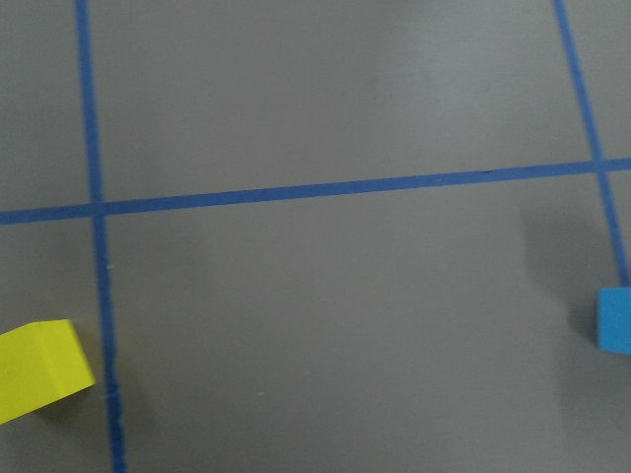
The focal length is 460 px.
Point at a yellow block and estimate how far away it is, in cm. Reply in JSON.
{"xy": [44, 369], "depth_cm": 27.8}
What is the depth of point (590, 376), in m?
0.342
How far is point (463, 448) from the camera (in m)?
0.331
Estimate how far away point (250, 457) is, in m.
0.324
